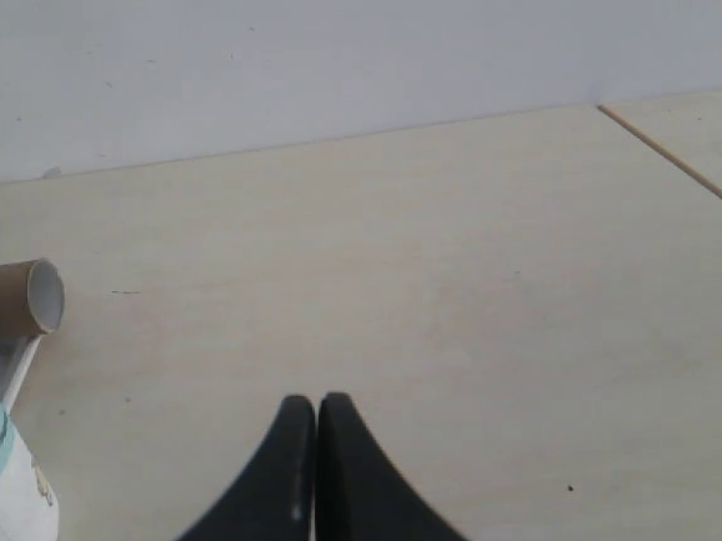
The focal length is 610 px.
> Which way, right or left, should a helper shove the long brown cardboard tube at (1, 302), as seen by the camera, so the gap between it and the gripper shrinks?
right
> To slide the long brown cardboard tube at (1, 302) away from the centre of the photo, which side of it should I push, left or right?
right
